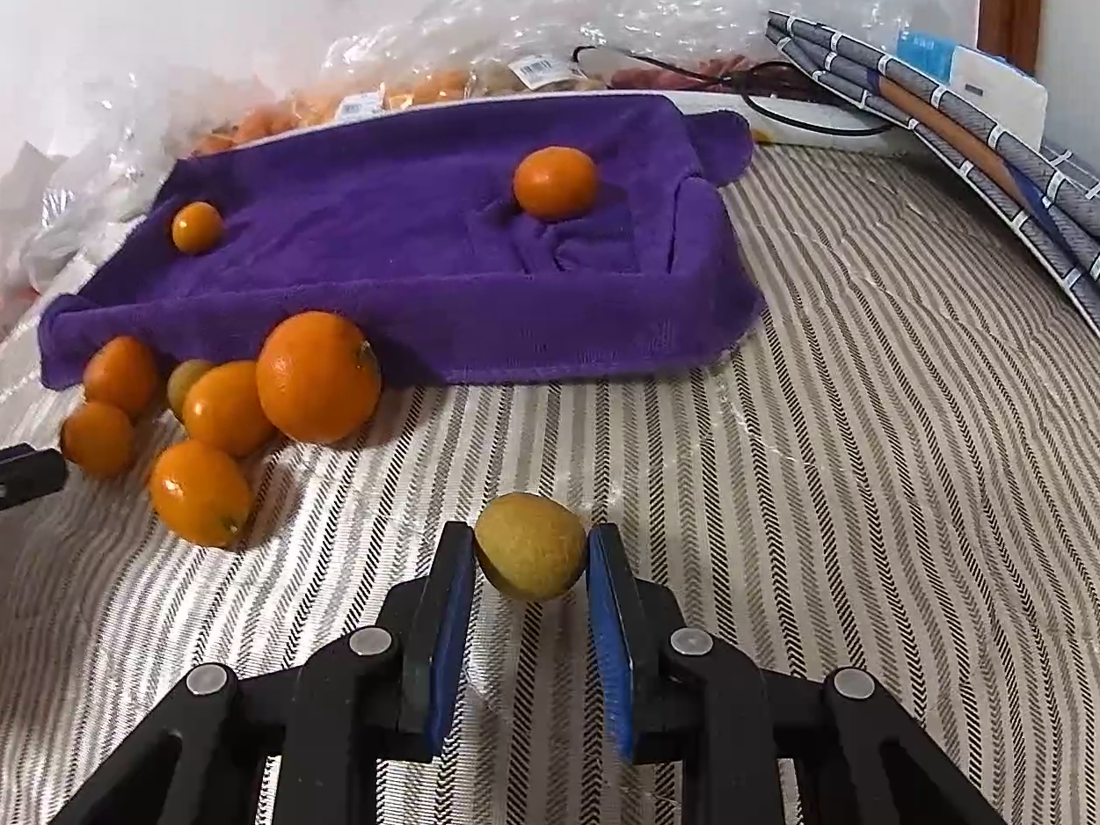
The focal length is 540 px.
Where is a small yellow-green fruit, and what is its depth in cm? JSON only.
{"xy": [529, 547], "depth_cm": 10.8}
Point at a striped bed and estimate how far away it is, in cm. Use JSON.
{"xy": [916, 507], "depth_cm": 12.8}
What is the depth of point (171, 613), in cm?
13.2
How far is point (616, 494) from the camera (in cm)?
14.8
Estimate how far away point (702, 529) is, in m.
0.14
